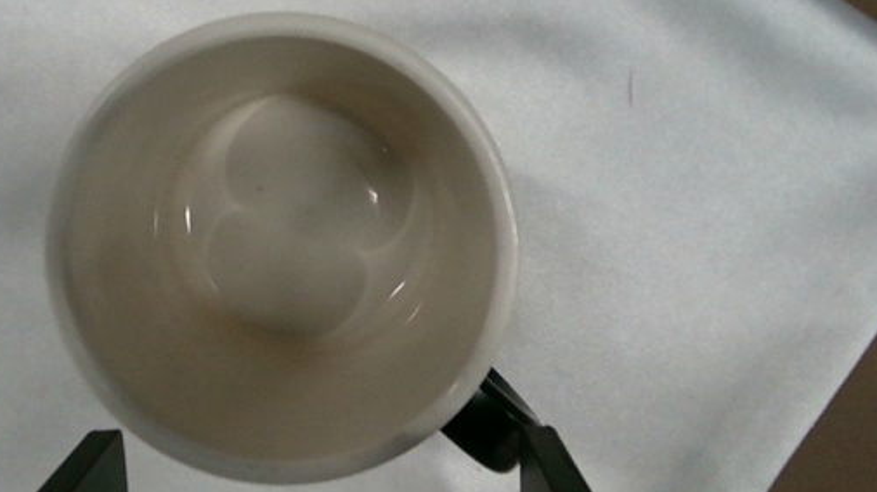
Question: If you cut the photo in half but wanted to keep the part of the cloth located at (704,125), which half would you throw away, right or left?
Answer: left

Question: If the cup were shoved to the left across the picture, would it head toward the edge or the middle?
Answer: the edge

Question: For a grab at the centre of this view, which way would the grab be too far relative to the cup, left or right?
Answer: right

